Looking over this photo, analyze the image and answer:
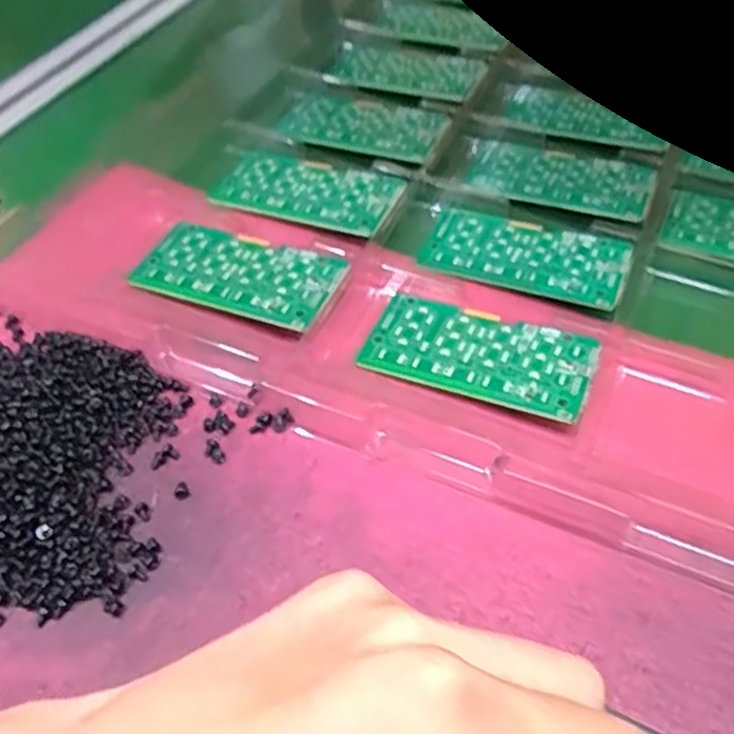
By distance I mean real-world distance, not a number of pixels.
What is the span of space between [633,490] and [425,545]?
0.082m

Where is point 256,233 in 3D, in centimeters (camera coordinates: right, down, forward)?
(-5.4, -6.5, 36.7)

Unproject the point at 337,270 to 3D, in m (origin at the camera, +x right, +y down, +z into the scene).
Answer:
(-0.014, -0.044, 0.343)

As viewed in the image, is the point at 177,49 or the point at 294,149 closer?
the point at 294,149

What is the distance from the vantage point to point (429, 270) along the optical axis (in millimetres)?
356

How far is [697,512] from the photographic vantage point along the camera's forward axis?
0.911 ft

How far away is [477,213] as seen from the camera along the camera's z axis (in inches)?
15.07

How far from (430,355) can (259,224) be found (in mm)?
117

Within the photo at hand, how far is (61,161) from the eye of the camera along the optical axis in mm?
414

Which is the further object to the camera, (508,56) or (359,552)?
(508,56)

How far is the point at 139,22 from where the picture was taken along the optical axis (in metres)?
0.530

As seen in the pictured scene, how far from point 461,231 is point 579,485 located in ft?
0.486

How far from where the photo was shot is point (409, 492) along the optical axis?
28.5 centimetres

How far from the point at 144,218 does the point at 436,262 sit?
0.490ft

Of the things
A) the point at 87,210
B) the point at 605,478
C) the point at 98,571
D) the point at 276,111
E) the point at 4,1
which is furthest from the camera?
the point at 4,1

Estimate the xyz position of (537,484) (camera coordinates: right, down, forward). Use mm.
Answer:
(65, 45, 284)

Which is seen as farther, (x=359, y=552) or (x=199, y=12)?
(x=199, y=12)

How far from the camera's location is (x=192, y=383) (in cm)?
31.6

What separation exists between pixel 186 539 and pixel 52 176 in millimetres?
241

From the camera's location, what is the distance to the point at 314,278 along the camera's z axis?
34.0cm

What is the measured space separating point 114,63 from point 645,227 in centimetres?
34.9

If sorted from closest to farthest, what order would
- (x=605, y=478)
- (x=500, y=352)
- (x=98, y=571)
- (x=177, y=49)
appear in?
(x=98, y=571) → (x=605, y=478) → (x=500, y=352) → (x=177, y=49)

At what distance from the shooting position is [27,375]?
30.2cm
